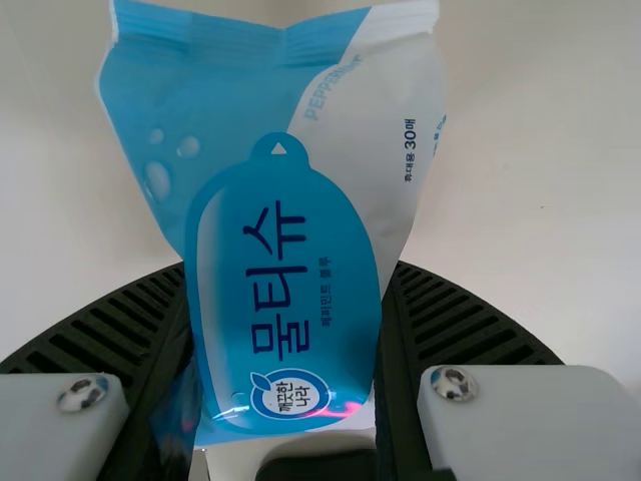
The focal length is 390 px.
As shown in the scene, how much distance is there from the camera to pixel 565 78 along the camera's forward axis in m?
0.19

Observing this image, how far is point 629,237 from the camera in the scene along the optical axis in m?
0.23

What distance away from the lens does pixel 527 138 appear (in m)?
0.20

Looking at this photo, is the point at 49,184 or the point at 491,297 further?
the point at 491,297

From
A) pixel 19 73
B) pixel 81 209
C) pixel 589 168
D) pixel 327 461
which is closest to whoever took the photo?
pixel 19 73

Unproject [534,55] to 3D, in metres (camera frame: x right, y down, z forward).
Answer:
(0.102, -0.085, 0.184)

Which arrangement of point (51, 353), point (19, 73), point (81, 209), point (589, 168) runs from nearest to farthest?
point (51, 353), point (19, 73), point (81, 209), point (589, 168)

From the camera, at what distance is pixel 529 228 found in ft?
0.72

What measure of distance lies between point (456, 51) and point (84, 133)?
170mm

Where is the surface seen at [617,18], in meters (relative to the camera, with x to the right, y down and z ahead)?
(0.140, -0.102, 0.183)

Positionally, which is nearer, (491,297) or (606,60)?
(606,60)

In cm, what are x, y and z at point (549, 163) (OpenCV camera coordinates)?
(12.1, -3.7, 20.6)

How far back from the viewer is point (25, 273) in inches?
7.32

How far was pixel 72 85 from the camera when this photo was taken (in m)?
0.16

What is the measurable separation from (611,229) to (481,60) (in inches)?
5.19

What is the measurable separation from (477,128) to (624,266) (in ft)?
0.45

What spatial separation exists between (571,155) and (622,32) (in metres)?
0.06

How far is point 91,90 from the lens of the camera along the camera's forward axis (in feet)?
0.53

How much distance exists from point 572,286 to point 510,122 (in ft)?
0.38

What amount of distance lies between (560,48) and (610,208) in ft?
0.32

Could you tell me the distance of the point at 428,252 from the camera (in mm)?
215

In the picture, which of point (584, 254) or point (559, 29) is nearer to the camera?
point (559, 29)

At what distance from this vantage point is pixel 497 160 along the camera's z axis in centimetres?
20.1
